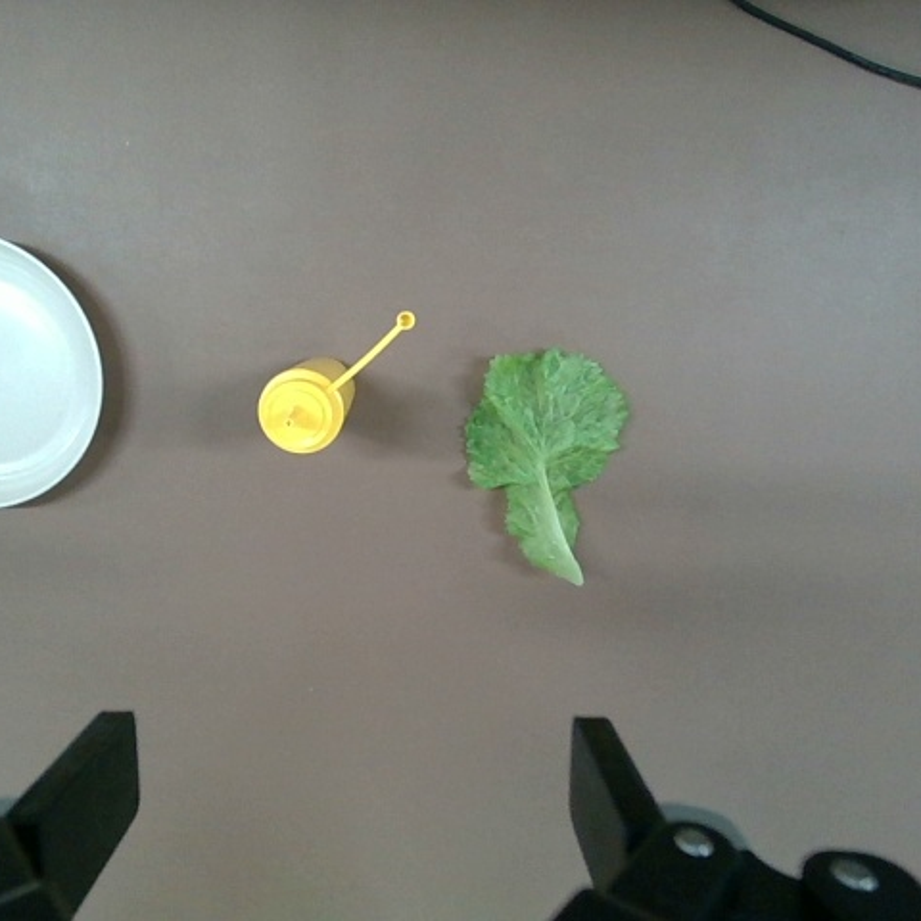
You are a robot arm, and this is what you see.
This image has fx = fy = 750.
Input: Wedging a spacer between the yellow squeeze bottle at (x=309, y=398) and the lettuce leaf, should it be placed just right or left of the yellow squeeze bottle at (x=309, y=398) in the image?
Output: Right
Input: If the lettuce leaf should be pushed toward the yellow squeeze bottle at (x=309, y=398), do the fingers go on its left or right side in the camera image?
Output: Right
